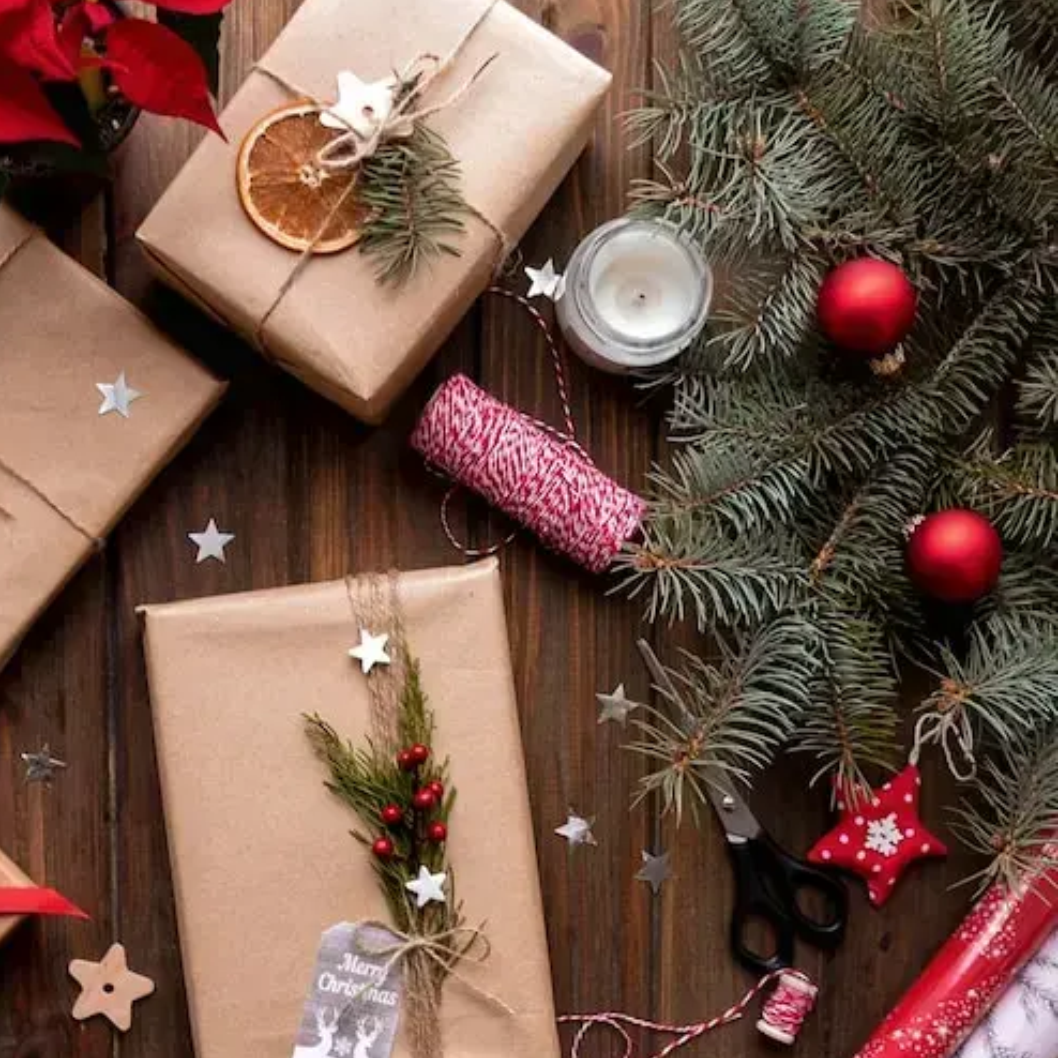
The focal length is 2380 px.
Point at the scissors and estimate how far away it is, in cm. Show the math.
Location: (763, 866)
Edge pixels: (643, 643), (827, 947)
Apparent size = sqrt((827 - 643)^2 + (947 - 643)^2) = 355 px
Real size: about 17.1 cm
Distance = focal length * real size / apparent size = 2380 * 17.1 / 355 = 114.6 cm
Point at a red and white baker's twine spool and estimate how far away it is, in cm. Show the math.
Location: (527, 465)
Edge pixels: (437, 390), (622, 545)
Apparent size = sqrt((622 - 437)^2 + (545 - 390)^2) = 241 px
Real size: about 11.2 cm
Distance = focal length * real size / apparent size = 2380 * 11.2 / 241 = 110.6 cm
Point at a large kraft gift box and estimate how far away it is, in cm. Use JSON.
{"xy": [305, 842], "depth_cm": 111.4}
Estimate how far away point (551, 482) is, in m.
1.10
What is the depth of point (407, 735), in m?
1.11
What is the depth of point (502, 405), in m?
1.12
